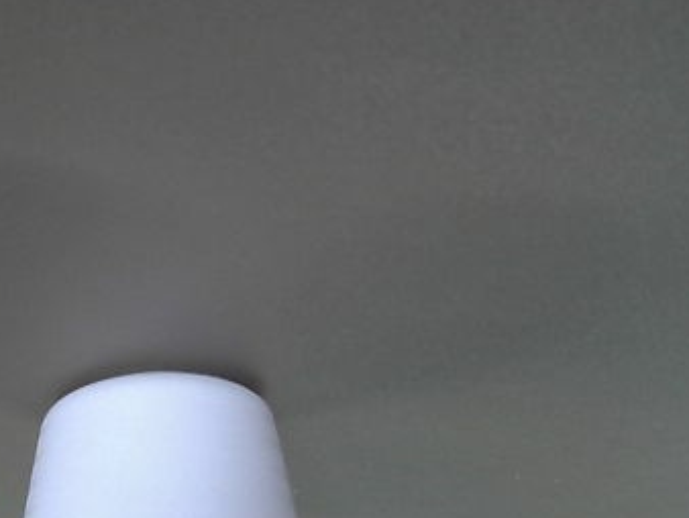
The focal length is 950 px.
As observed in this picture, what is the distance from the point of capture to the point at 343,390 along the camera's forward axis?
9.37 inches

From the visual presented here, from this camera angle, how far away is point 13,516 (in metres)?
0.30

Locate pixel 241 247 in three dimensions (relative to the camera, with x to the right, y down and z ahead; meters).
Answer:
(-0.019, -0.002, 0.172)

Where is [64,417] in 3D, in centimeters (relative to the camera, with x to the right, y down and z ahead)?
(-6.4, 3.6, 21.1)

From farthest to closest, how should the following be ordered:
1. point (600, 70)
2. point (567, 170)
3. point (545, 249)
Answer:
1. point (545, 249)
2. point (567, 170)
3. point (600, 70)

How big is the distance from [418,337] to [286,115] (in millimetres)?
87

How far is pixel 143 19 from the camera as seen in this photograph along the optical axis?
0.393 ft

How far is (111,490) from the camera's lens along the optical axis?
0.19m

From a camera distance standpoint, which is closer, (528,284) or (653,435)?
(528,284)

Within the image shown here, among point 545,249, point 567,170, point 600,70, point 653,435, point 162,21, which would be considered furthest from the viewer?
point 653,435

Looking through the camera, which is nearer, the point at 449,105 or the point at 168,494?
the point at 449,105

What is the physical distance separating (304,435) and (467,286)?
3.46 inches

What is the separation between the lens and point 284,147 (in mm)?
147

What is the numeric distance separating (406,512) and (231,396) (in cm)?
15.5

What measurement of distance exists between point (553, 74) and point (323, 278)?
6.3cm

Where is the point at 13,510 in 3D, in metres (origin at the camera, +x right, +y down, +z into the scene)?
(-0.107, 0.082, 0.295)

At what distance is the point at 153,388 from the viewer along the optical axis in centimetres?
20.7

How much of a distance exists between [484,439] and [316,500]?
2.74 inches

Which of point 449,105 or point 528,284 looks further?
point 528,284

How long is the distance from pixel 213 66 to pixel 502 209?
0.06 meters

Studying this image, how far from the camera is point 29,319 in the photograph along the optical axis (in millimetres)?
185

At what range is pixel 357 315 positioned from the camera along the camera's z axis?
0.20 metres

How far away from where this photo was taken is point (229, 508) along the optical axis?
0.635 feet
